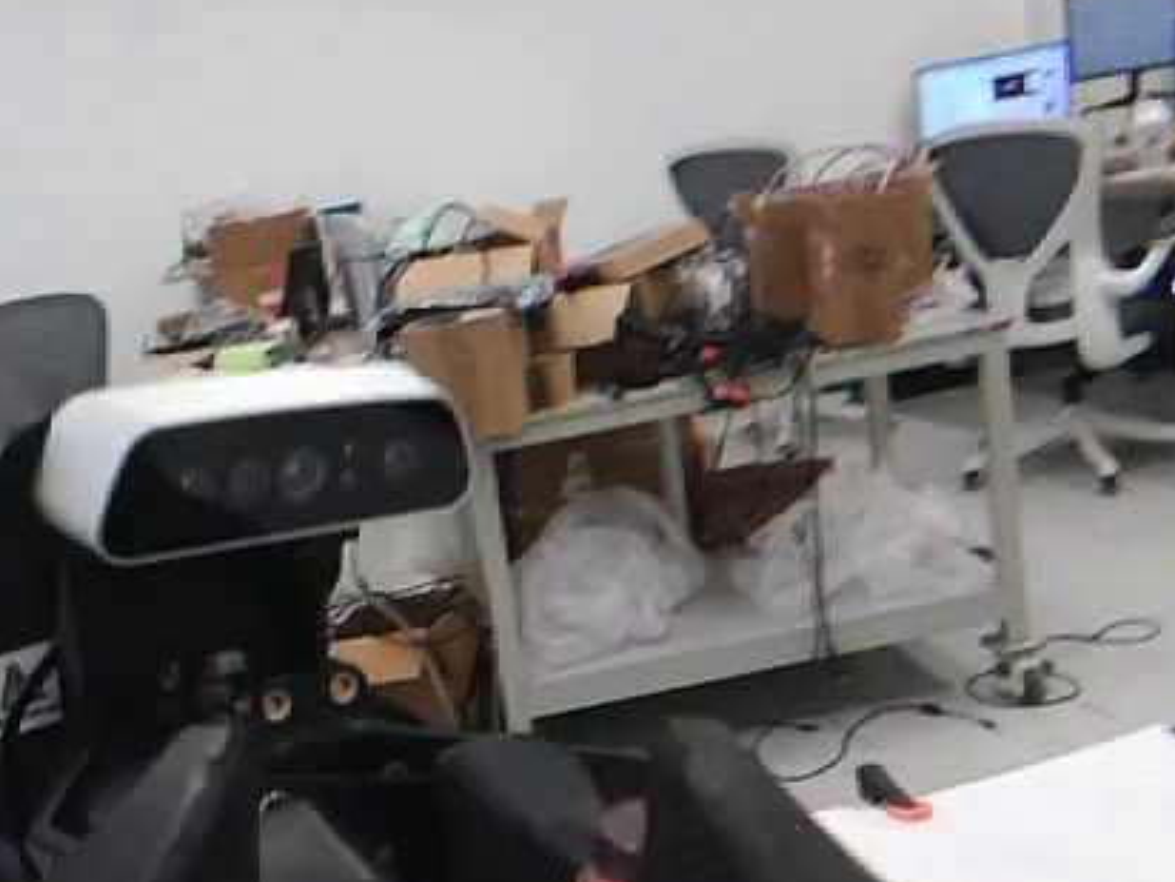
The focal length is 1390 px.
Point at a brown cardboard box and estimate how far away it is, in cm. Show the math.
Position in the image: (477, 355)
Opposite edges: (460, 314), (484, 438)
Span in pixels = sqrt((484 - 460)^2 + (438 - 314)^2) = 126 px
Actual span ≈ 19.5 cm
Depth = focal length * actual span / span in pixels = 1390 * 19.5 / 126 = 215.1 cm
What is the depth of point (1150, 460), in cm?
330.3
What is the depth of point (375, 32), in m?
3.56
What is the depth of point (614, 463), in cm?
267.6
